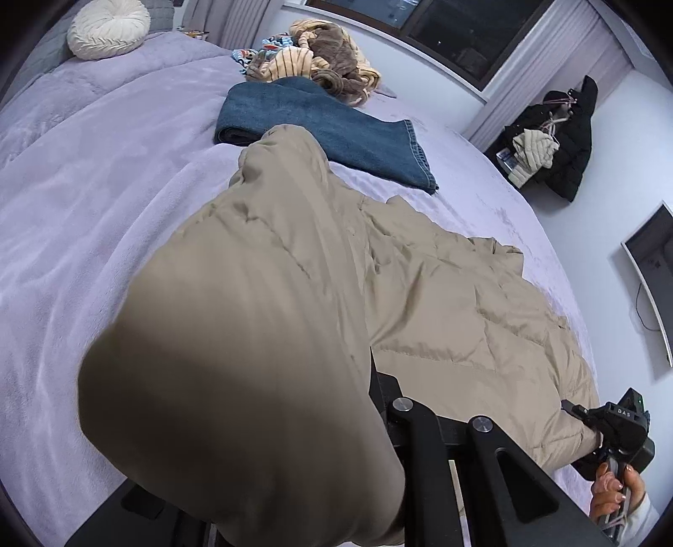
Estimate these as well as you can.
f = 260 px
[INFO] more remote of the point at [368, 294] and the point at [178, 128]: point at [178, 128]
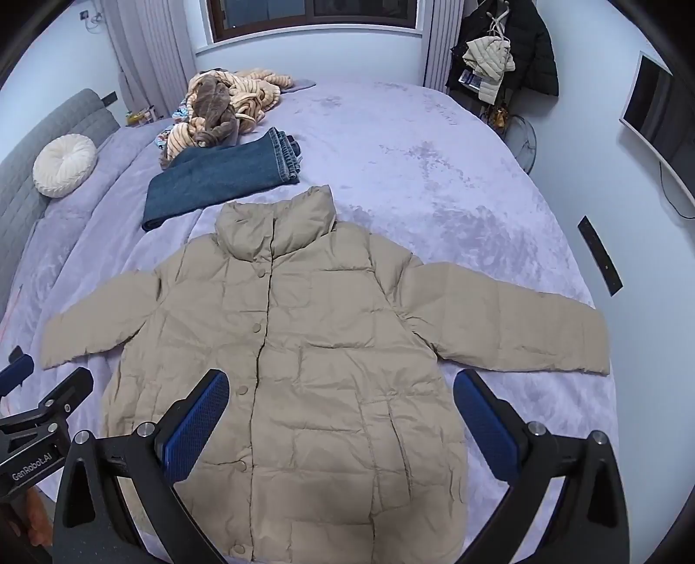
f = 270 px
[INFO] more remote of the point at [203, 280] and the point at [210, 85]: point at [210, 85]
